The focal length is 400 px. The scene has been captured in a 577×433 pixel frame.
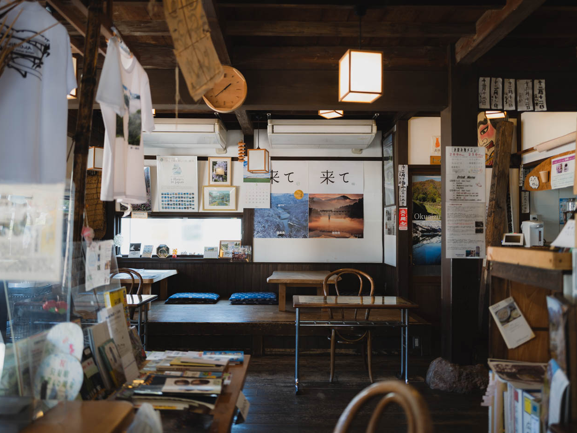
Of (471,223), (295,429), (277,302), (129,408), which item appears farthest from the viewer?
(277,302)

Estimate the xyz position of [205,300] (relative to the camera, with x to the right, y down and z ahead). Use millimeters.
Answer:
(-1122, 1130, 5428)

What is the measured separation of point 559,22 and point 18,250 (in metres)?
3.89

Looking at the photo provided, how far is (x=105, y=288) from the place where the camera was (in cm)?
163

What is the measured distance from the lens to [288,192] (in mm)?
6024

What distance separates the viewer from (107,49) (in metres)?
1.58

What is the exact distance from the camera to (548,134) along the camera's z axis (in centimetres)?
507

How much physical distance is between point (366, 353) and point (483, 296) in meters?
1.62

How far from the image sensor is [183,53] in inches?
53.3

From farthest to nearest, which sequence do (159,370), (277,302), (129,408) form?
(277,302)
(159,370)
(129,408)

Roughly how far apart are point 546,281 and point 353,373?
284 centimetres

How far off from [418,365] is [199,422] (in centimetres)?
350

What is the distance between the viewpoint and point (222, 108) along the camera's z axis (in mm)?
3259

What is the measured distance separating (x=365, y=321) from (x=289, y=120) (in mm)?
2921

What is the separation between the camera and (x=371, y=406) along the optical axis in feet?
10.2

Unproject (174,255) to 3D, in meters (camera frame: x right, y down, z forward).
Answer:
(-1.72, 0.59, 6.12)

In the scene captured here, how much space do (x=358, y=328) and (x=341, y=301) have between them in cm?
35

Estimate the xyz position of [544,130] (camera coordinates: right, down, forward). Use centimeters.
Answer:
(322, -108, 513)

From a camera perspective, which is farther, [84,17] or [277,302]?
[277,302]

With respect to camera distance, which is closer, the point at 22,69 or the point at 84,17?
the point at 22,69

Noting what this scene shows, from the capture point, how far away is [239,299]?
546cm

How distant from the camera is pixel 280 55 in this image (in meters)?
3.59

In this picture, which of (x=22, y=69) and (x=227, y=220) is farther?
(x=227, y=220)
